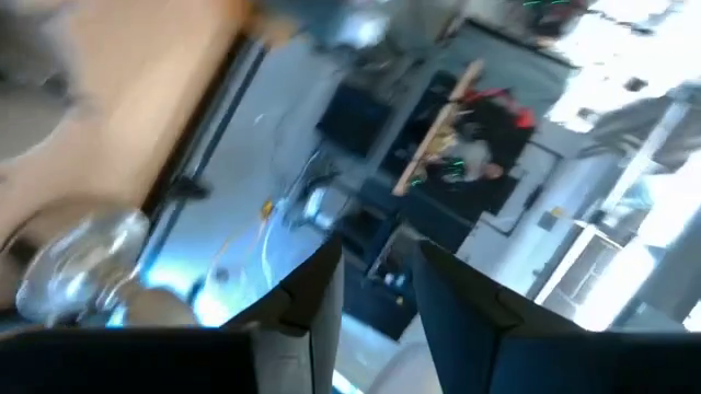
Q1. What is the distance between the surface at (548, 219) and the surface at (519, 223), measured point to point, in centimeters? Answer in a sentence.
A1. The segment joining the surface at (548, 219) and the surface at (519, 223) has a length of 25.0 cm.

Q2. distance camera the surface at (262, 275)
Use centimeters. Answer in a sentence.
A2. In camera coordinates, the surface at (262, 275) has a depth of 371.6 cm.

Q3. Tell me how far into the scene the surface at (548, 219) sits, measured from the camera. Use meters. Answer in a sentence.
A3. From the viewpoint of this photo, the surface at (548, 219) is 3.261 m away.

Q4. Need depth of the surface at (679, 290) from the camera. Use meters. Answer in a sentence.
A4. Looking through the camera, the surface at (679, 290) is about 2.523 m away.

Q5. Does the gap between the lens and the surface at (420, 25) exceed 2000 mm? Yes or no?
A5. yes

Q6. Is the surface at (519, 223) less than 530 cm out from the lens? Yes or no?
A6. yes

